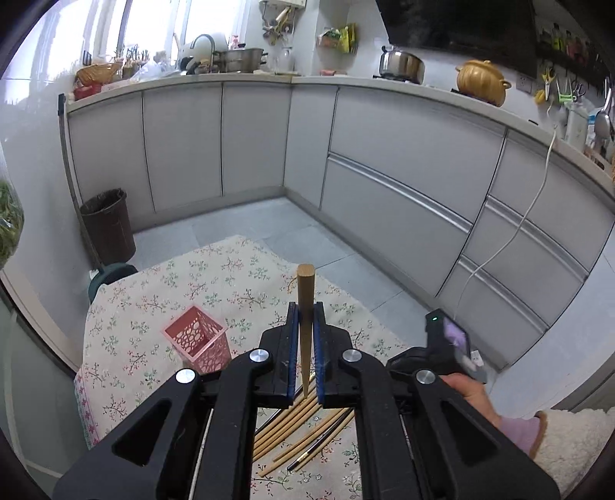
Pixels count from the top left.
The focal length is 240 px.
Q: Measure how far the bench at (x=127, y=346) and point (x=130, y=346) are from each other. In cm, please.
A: 0.8 centimeters
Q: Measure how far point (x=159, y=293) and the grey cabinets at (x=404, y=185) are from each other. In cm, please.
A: 82.9 centimeters
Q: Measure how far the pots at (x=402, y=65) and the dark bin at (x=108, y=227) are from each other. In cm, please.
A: 148.2 centimeters
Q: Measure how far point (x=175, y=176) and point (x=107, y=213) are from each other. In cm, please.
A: 43.8 centimeters
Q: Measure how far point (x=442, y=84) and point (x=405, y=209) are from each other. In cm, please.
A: 72.6 centimeters
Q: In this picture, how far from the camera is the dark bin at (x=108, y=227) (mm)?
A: 723 millimeters
